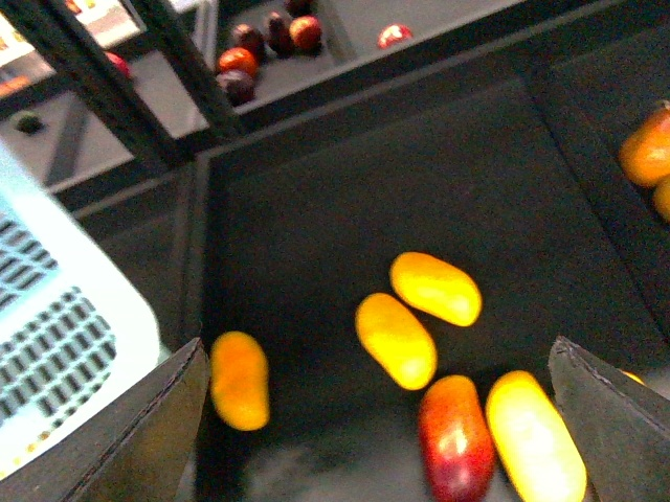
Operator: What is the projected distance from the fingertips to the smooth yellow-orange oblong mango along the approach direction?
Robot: 268 mm
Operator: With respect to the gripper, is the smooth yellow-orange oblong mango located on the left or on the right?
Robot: right
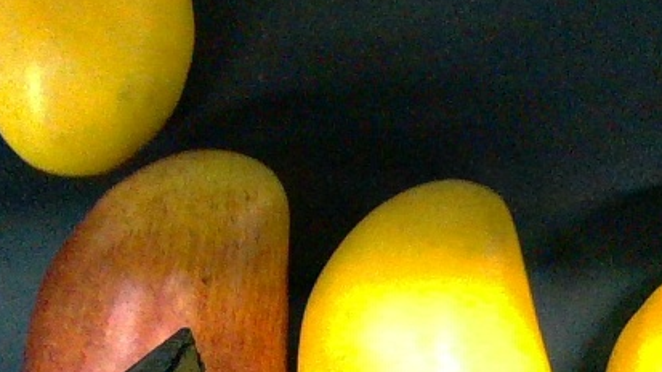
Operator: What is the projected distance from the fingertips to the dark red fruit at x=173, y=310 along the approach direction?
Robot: 31 mm
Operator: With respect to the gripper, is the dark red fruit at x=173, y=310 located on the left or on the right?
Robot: left
